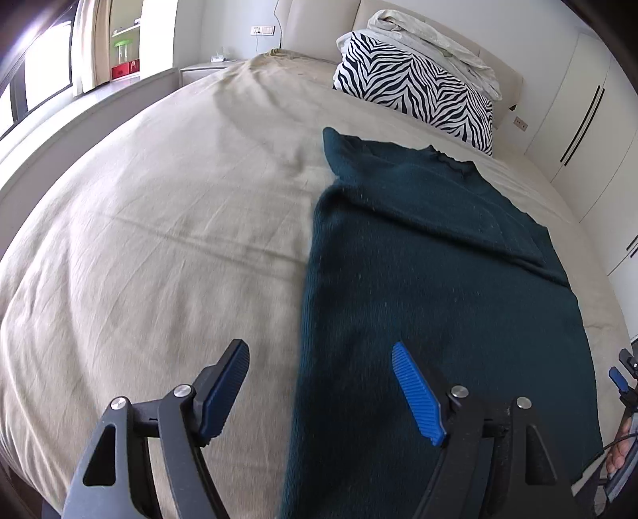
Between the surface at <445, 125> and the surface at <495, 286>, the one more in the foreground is the surface at <495, 286>.
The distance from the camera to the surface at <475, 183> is 369 millimeters.
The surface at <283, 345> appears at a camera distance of 151 millimeters.
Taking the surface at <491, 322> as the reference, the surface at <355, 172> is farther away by 61 millimeters.
